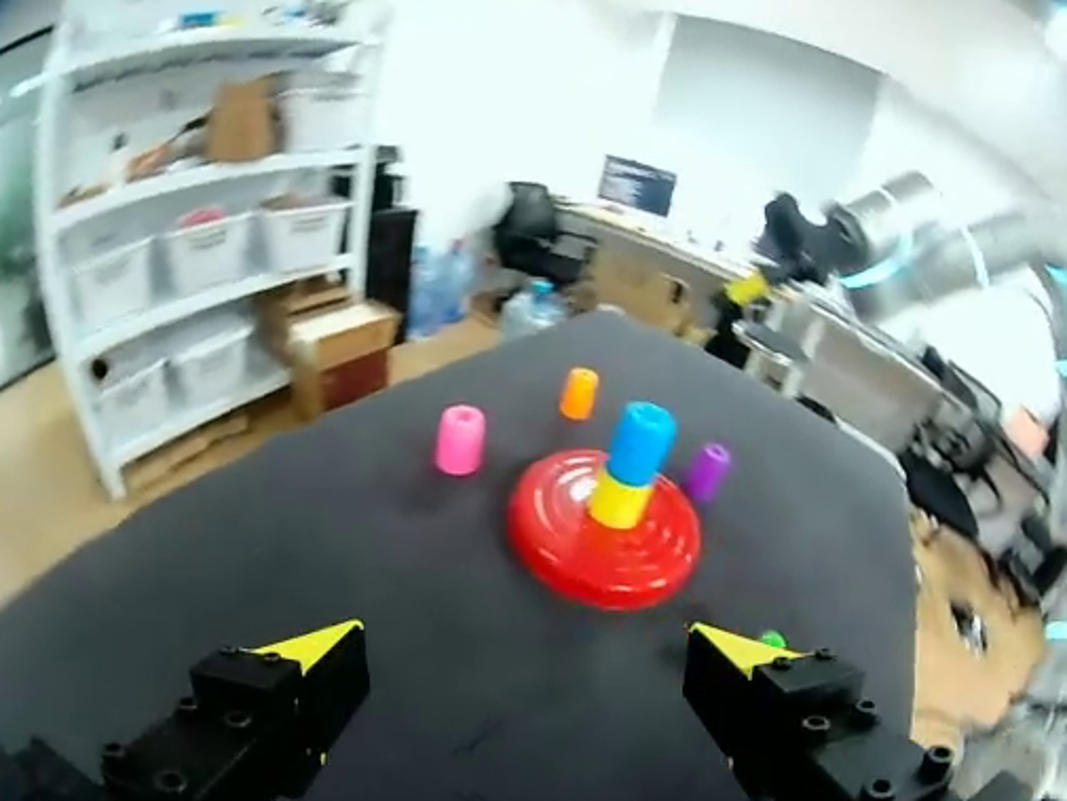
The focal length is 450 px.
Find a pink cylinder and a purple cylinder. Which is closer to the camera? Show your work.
Pink cylinder: pixel (461, 430), depth ≈ 39.5 cm
Purple cylinder: pixel (710, 466), depth ≈ 44.4 cm
Depths: 39.5 < 44.4
Answer: pink cylinder
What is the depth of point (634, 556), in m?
0.353
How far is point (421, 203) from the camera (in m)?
2.114
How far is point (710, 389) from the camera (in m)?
0.703
